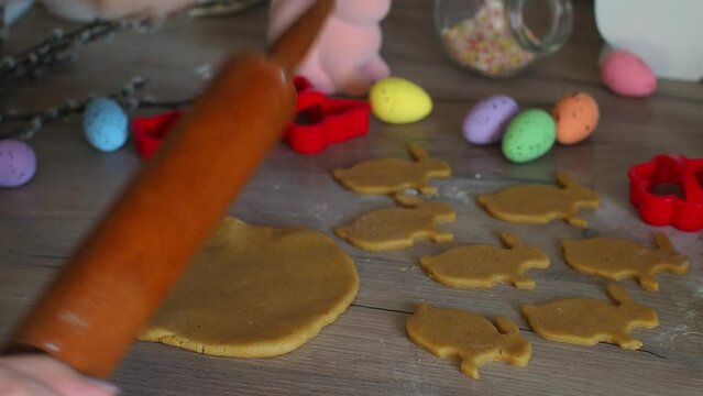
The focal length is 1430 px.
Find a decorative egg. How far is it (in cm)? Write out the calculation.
Position in the image: (399, 100)
Opposite edges: (369, 95), (431, 107)
Span in the image = √((431 − 369)² + (107 − 95)²) = 63 px
True span ≈ 4.2 cm
Distance from the camera = focal length × true span ÷ span in the image = 1430 × 4.2 ÷ 63 = 95.3 cm
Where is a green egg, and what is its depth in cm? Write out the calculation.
Position in the image: (529, 135)
Opposite edges: (506, 157), (550, 116)
Span in the image = √((550 − 506)² + (157 − 116)²) = 60 px
True span ≈ 3.8 cm
Distance from the camera = focal length × true span ÷ span in the image = 1430 × 3.8 ÷ 60 = 90.6 cm
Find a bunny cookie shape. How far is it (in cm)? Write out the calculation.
Position in the image: (592, 319)
Opposite edges: (527, 320), (658, 319)
Span in the image = √((658 − 527)² + (320 − 319)²) = 131 px
True span ≈ 7.0 cm
Distance from the camera = focal length × true span ÷ span in the image = 1430 × 7.0 ÷ 131 = 76.4 cm
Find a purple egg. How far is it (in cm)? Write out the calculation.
Position in the image: (489, 119)
Opposite edges: (467, 139), (512, 98)
Span in the image = √((512 − 467)² + (139 − 98)²) = 61 px
True span ≈ 3.9 cm
Distance from the camera = focal length × true span ÷ span in the image = 1430 × 3.9 ÷ 61 = 91.4 cm
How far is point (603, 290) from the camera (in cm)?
79.0
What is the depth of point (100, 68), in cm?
101.7
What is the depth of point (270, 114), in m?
0.645
